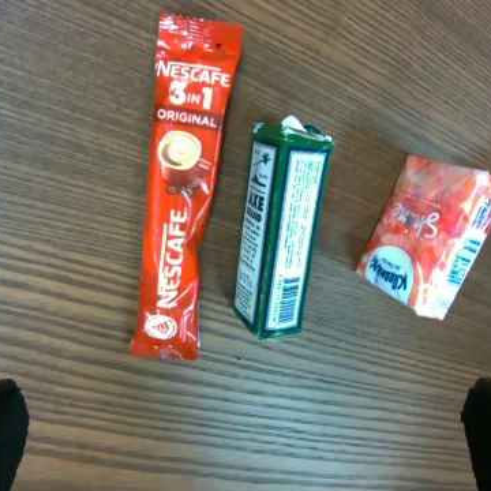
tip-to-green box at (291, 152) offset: 1.8 centimeters right, then 2.7 centimeters up, then 11.0 centimeters forward
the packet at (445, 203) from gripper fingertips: 16.3 centimeters
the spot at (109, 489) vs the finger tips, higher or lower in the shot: lower
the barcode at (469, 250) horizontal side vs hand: right
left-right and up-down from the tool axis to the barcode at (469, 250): 10.7 centimeters right, then 2.3 centimeters down
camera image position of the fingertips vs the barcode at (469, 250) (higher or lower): lower
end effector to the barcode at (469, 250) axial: 12.0 centimeters
